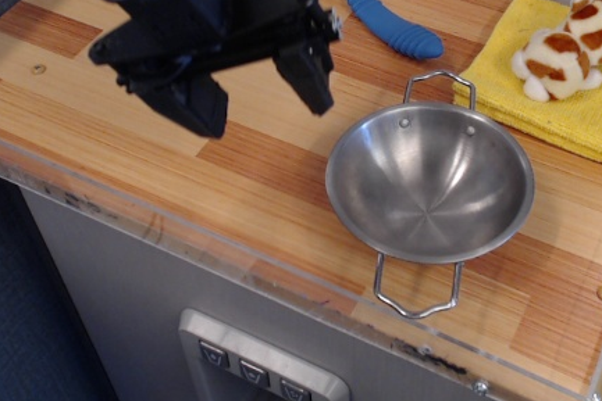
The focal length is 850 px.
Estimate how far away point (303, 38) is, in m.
0.334
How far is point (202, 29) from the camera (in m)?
0.323
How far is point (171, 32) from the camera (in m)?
0.324
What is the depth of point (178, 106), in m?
0.362
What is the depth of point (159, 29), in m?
0.322
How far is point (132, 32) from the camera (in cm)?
34.8
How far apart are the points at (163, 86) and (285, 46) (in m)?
0.058
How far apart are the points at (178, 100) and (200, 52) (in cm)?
3.8
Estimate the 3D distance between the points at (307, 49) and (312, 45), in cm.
0.6
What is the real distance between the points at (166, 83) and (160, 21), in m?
0.042
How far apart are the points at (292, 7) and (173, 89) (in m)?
0.072
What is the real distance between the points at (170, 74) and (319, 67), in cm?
6.6
